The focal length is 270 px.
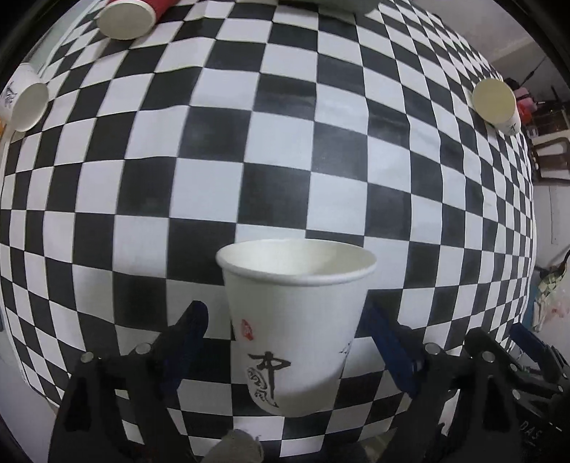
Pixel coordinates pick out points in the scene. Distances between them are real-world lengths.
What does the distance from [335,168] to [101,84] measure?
0.239 meters

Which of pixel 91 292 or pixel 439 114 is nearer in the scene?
pixel 91 292

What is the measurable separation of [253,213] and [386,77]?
0.687 ft

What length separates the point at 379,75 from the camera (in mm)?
225

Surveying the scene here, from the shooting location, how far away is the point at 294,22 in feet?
0.678

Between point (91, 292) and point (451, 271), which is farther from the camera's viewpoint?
point (451, 271)

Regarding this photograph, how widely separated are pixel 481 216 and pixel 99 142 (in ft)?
1.389

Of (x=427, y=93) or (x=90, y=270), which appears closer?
(x=90, y=270)

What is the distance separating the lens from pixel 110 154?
0.170m

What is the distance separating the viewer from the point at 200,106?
0.612 feet

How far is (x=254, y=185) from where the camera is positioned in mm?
195

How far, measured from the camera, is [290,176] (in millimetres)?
201

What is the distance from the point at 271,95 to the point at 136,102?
12.1cm

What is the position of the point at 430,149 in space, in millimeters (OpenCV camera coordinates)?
(159, -92, 236)

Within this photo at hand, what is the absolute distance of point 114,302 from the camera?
16.8 cm

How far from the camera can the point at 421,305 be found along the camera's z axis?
0.750 ft

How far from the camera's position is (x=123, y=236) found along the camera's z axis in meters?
0.174

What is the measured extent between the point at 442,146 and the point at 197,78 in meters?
0.266

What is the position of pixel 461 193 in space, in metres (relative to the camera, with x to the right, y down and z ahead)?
(0.207, -0.047, 0.245)

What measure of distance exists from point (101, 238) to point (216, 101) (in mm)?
149

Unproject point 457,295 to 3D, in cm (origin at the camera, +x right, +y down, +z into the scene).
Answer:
(20.2, 7.3, 24.2)
